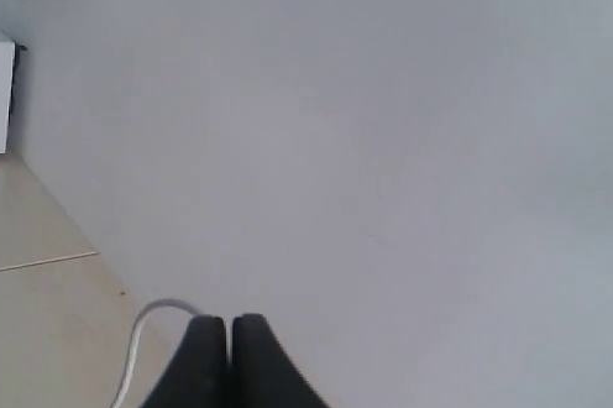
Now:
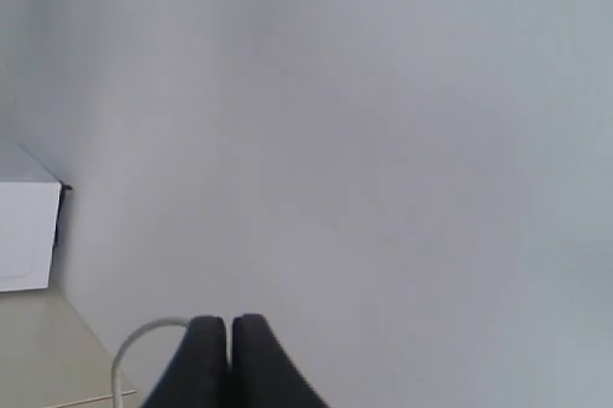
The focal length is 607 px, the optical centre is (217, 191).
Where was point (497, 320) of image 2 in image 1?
[454, 182]
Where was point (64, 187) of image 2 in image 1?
[19, 47]
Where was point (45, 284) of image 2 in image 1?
[2, 150]
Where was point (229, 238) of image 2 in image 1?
[192, 102]
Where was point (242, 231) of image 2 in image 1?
[206, 95]
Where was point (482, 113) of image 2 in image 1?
out of view
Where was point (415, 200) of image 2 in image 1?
[385, 61]
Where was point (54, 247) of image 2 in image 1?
[11, 112]
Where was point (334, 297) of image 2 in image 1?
[296, 161]
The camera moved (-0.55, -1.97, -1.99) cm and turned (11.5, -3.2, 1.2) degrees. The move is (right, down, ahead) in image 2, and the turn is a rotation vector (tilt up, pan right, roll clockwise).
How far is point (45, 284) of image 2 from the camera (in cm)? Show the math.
Same point in image 1: (2, 150)
Lens distortion: small
With the camera's turn undone = (2, 150) rotated by (-11.5, 3.2, -1.2) degrees = (39, 276)
Disparity in y = 276 - 284 = -8 px, too small to triangulate
Depth by eye ~ 138.1 cm
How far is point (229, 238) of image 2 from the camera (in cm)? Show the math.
Same point in image 1: (192, 102)
Lens distortion: small
With the camera's turn undone = (192, 102) rotated by (-11.5, 3.2, -1.2) degrees = (226, 225)
Disparity in y = 225 - 238 = -13 px
Pixels from centre = 225 - 191 = 34 px
Depth = (focal length * move down - pixels from centre * move ahead) / disparity = (607 * (-1.97) - 34 * (-1.99)) / (-13) = (-1195.79 - (-67.66)) / (-13) = -1128.13 / (-13) = 86.8 cm
